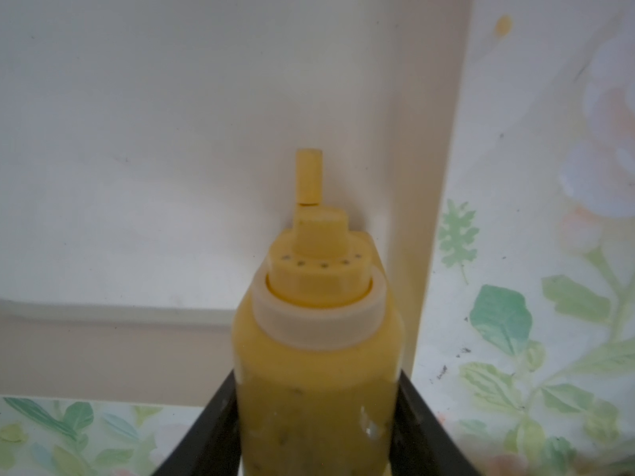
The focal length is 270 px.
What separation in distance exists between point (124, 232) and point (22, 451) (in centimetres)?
27.4

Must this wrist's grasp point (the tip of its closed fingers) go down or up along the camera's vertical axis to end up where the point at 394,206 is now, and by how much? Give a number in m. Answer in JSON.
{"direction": "up", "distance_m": 0.063}

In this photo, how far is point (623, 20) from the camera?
98mm

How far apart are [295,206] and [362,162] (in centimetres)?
3.8

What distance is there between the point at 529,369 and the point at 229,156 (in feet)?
0.70

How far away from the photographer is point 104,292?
6.63 inches

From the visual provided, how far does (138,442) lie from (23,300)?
0.473 feet

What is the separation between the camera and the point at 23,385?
153 millimetres

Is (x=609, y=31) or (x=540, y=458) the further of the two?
(x=540, y=458)

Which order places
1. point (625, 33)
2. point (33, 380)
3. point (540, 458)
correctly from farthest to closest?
point (540, 458), point (33, 380), point (625, 33)

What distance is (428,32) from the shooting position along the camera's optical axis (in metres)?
0.10

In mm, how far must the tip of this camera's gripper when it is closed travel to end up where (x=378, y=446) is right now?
29

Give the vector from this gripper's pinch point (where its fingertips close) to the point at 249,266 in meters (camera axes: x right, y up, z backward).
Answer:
(-0.039, 0.033, -0.057)

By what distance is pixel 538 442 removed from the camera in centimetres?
19.6

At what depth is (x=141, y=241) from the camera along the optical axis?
0.15 metres

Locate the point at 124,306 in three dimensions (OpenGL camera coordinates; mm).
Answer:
(-123, -40, -172)

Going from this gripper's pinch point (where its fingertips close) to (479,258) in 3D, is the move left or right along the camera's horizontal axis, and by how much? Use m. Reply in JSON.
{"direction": "right", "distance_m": 0.085}

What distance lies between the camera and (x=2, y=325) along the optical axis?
180 mm

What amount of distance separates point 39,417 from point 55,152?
23.3 centimetres

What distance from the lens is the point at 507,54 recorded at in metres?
0.10

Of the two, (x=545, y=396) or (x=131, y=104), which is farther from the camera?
(x=545, y=396)

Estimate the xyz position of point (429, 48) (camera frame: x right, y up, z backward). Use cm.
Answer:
(4.5, 7.2, -10.6)

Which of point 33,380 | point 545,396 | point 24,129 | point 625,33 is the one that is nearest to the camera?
point 625,33

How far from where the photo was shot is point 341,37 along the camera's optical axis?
10.5 cm

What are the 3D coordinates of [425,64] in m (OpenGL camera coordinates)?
(0.044, 0.067, -0.108)

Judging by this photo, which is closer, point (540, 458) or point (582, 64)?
point (582, 64)

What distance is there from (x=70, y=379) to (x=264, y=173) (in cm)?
15.8
